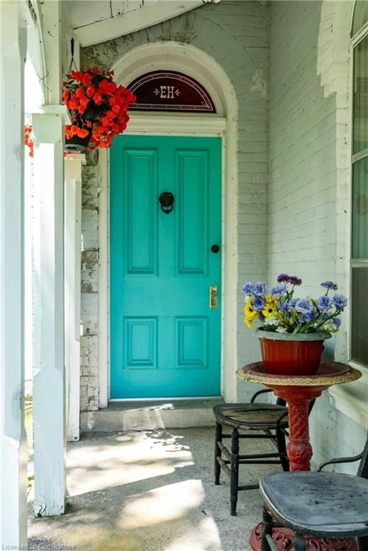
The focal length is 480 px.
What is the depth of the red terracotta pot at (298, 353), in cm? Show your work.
Endpoints: (256, 332), (330, 336)
Actual size ~ 31.1 cm
Size in pixels = sqrt((330 - 256)**2 + (336 - 332)**2) = 74 px
Depth = focal length * actual size / size in pixels = 480 * 31.1 / 74 = 201.7 cm
